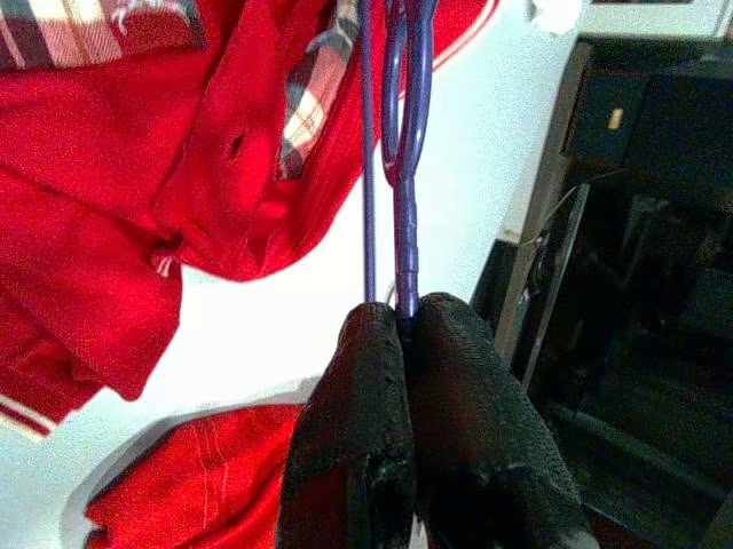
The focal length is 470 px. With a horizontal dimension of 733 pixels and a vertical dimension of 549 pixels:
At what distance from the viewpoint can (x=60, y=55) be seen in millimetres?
133

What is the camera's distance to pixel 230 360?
0.30 meters

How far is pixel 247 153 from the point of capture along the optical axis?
0.547 feet

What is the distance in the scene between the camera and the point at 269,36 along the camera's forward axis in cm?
17.4

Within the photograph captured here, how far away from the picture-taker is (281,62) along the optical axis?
0.610 ft

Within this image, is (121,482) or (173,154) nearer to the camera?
(173,154)

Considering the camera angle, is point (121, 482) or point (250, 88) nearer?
point (250, 88)

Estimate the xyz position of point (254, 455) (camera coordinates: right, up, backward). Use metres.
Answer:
(-0.073, -0.124, -0.311)

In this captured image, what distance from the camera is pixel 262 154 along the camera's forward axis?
0.567 feet

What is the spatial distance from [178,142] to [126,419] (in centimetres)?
16.2

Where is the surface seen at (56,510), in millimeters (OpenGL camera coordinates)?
(-149, -117, -227)

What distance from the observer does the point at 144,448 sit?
26.0 centimetres

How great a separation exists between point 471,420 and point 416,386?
0.048ft

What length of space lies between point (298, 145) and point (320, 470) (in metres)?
0.17

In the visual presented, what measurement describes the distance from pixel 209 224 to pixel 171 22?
0.219 ft

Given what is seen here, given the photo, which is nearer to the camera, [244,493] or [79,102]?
[79,102]

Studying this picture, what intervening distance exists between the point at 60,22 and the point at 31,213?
5.8 centimetres

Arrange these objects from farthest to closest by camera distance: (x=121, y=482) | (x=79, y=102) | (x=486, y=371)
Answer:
1. (x=121, y=482)
2. (x=79, y=102)
3. (x=486, y=371)

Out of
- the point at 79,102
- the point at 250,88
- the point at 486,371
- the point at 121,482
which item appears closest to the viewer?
the point at 486,371

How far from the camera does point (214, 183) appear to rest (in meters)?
0.16

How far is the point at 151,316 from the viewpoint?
0.626 feet

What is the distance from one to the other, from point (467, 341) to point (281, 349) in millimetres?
277

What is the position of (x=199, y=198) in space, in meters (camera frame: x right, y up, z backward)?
(-0.057, 0.025, -0.162)
